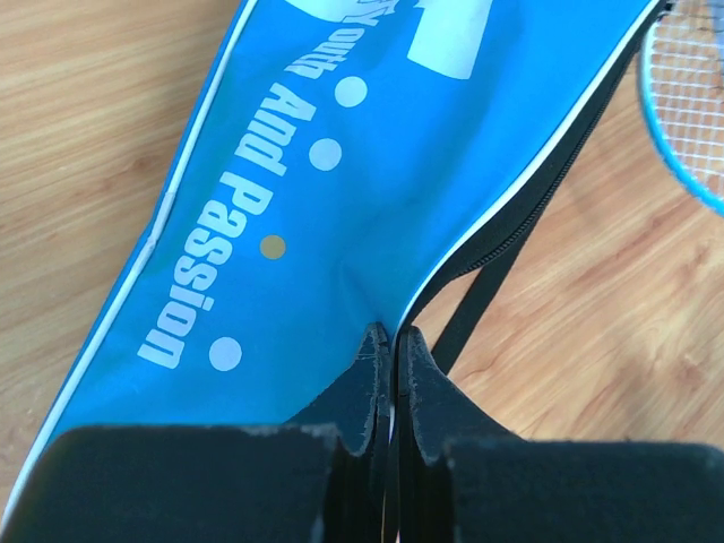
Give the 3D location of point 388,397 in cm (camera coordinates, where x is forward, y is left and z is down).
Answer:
(9.6, -0.5, 2.5)

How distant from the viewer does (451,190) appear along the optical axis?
0.145 m

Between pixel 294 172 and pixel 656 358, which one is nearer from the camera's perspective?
pixel 294 172

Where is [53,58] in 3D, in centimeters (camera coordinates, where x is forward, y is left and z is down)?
(21.5, 12.9, -9.0)

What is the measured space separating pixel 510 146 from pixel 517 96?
1.7 centimetres

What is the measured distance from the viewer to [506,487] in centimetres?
3.1

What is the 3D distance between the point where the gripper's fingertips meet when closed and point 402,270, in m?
0.022

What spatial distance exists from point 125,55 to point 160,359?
0.460 feet

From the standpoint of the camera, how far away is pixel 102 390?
0.181 metres

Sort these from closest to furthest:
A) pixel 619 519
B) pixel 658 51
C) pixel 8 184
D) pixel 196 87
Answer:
1. pixel 619 519
2. pixel 8 184
3. pixel 196 87
4. pixel 658 51

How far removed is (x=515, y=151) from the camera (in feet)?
0.473

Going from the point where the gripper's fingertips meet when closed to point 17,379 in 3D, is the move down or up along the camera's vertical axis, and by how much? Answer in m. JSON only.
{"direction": "down", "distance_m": 0.026}

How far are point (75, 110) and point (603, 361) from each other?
37.2 cm

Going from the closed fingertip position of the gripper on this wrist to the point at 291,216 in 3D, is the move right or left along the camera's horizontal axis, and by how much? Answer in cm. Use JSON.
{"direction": "left", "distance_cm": 3.4}

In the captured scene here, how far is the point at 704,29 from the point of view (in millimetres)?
413

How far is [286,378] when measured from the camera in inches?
6.48

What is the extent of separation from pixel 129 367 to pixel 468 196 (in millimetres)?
133

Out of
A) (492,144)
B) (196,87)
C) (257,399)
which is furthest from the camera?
(196,87)

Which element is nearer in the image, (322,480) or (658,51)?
(322,480)

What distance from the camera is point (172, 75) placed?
234 millimetres

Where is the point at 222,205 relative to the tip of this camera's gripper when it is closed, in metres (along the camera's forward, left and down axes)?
(0.031, 0.060, -0.043)

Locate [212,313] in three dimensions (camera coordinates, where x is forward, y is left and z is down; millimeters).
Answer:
(176, 52, 15)

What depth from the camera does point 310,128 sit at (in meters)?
0.173

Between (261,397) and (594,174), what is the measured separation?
0.999 feet

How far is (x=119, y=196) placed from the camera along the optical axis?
8.94 inches

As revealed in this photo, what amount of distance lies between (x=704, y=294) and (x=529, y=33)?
1.267 ft
